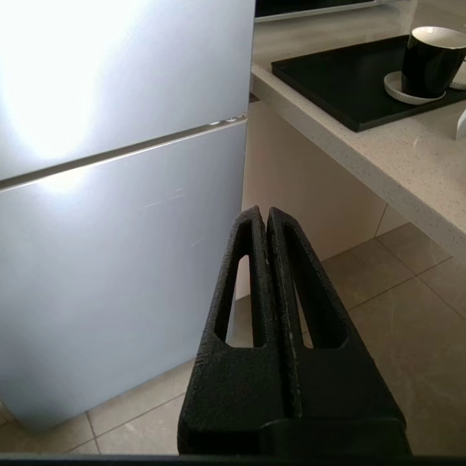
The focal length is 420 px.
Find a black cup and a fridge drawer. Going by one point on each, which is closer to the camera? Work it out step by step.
Black cup: at (439, 44), depth ≈ 66.5 cm
Fridge drawer: at (70, 261), depth ≈ 76.2 cm
Comparison: 66.5 < 76.2
Closer: black cup
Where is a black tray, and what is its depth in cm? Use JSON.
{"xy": [335, 76], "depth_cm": 75.3}
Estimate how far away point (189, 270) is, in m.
0.960
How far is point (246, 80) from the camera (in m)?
0.708
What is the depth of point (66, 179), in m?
0.654
